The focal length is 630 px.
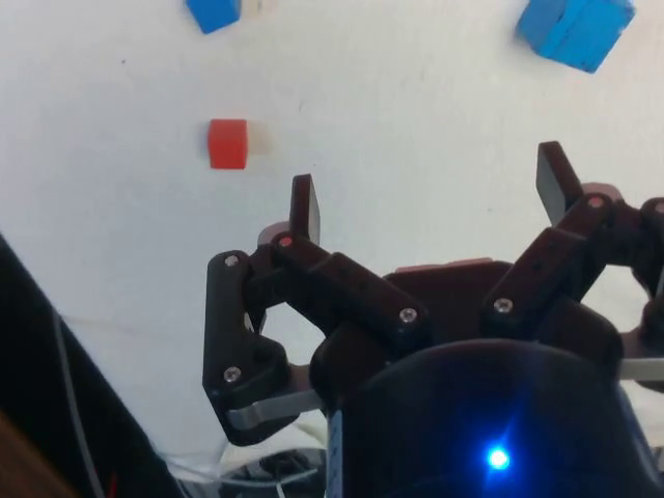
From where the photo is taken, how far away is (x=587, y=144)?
54.1cm

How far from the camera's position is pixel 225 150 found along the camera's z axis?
0.501 metres

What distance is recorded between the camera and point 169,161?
539mm

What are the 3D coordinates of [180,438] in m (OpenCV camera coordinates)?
(-0.207, 0.239, 0.853)

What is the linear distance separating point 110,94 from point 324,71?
0.167 metres

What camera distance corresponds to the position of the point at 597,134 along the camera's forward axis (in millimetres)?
534

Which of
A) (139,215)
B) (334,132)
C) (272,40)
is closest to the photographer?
(272,40)

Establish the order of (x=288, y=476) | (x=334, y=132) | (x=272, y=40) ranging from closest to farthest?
(x=272, y=40) < (x=334, y=132) < (x=288, y=476)

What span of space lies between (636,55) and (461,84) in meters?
0.133

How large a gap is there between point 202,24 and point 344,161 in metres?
0.168

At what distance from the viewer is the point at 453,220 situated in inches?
23.45

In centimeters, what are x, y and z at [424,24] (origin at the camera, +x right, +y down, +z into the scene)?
(6.6, -17.2, 46.3)

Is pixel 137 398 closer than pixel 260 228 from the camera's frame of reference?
No

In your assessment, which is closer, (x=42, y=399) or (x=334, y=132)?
(x=334, y=132)

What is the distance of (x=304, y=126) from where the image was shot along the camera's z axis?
0.519 metres

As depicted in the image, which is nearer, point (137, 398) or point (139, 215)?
point (139, 215)

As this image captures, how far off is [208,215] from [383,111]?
7.41 inches

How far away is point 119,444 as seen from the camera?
1217 millimetres

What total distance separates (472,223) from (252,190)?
20.9 centimetres

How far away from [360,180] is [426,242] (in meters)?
0.102

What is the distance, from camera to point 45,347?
1133 mm

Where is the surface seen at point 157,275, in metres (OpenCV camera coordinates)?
(-0.177, 0.015, 0.633)

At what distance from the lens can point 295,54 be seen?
0.476 metres
